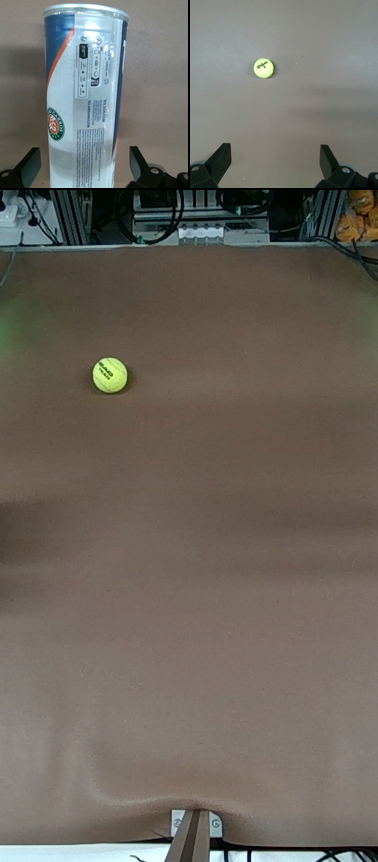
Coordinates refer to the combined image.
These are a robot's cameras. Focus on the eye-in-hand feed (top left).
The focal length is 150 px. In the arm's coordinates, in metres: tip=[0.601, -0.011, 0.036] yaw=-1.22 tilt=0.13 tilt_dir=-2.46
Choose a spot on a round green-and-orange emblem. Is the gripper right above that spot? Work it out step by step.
Round green-and-orange emblem: pixel (55, 124)
Going straight down, the gripper lands at: (85, 149)
Error right in the picture ≈ -0.022 m
Error up in the picture ≈ 0.044 m
Picture right, in the arm's axes = (cos(yaw), sin(yaw)) = (cos(-1.22), sin(-1.22)) = (0.344, -0.939)
Picture up, in the arm's axes = (-sin(yaw), cos(yaw)) = (0.939, 0.344)
Move = error right × picture right + error up × picture up = -0.022 × (0.344, -0.939) + 0.044 × (0.939, 0.344) = (0.034, 0.036) m
Target = tip + move = (0.601, -0.011) + (0.034, 0.036) = (0.635, 0.025) m
Distance to move = √(0.034² + 0.036²) = 0.050 m
Lined up (within 0.02 m)? 0.050 ≥ 0.02, so no
